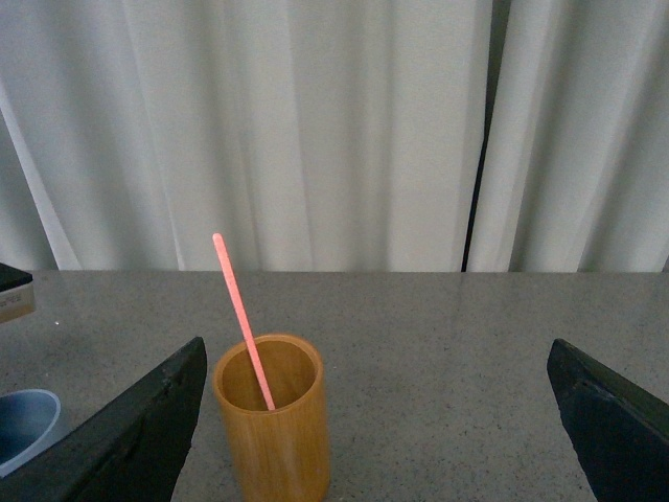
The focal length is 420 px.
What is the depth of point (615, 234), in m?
0.631
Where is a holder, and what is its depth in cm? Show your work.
Position in the image: (277, 450)
Edge pixels: (224, 422), (325, 415)
Size in pixels = sqrt((325 - 224)**2 + (422 - 415)**2) = 101 px
True size ~ 6.8 cm
Distance from the camera = focal length * true size / size in pixels = 420 * 6.8 / 101 = 28.3 cm
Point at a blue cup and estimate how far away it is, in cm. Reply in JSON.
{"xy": [21, 423], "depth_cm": 31.1}
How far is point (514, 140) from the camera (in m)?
0.528
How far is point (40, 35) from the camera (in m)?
0.502
